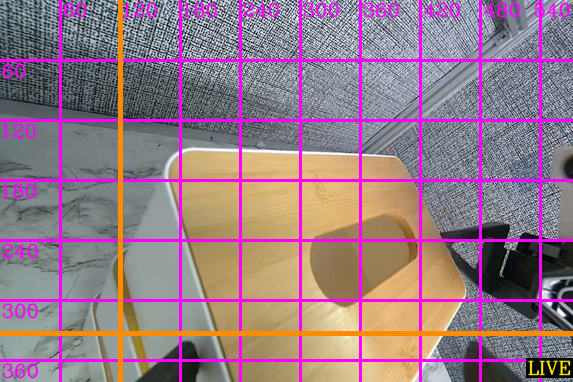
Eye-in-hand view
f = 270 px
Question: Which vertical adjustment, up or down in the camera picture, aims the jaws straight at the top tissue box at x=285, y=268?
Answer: up

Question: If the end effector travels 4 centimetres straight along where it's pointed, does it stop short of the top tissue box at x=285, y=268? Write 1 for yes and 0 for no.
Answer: 0

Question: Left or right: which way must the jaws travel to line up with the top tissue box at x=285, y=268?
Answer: left

